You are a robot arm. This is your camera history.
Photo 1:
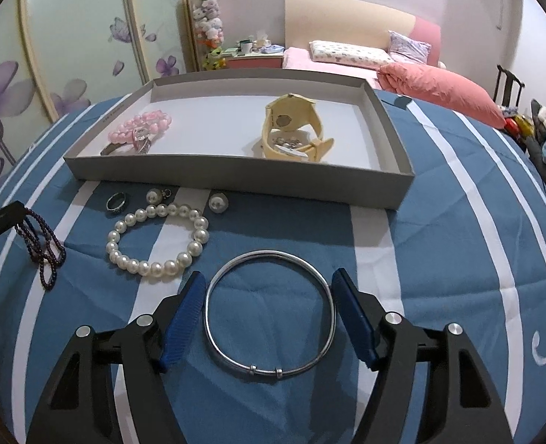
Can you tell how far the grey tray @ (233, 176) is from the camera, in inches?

6.0 in

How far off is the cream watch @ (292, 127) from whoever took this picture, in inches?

8.1 in

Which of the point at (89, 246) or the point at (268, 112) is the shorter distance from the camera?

The point at (89, 246)

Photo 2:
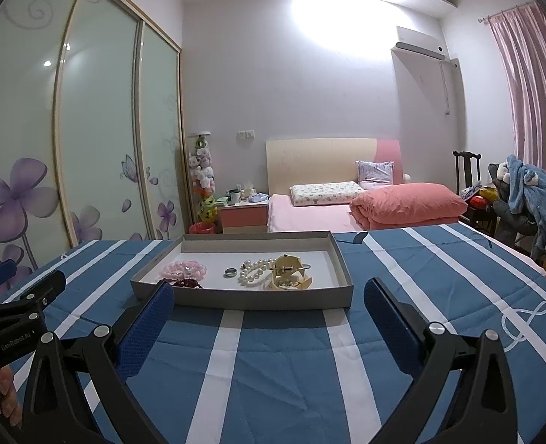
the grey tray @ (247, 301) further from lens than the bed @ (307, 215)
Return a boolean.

False

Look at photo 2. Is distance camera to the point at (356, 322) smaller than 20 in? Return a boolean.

True

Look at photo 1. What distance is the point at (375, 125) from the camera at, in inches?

8.2 in

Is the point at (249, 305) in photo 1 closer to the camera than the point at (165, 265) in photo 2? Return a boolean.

True

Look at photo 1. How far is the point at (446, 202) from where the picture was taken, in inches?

6.2 in

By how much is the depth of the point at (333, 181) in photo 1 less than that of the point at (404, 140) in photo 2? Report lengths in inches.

80.2 in

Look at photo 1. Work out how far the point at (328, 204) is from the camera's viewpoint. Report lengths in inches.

6.2 in

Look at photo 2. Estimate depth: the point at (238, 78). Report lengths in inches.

80.7 in

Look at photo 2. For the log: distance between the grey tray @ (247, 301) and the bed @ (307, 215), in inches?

55.8 in

